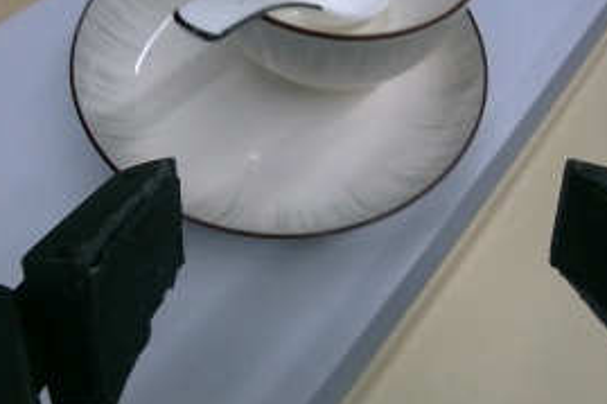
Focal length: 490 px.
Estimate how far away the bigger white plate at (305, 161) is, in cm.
20.9
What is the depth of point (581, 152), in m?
0.24
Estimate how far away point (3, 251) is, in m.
0.20
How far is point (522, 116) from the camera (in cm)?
25.0
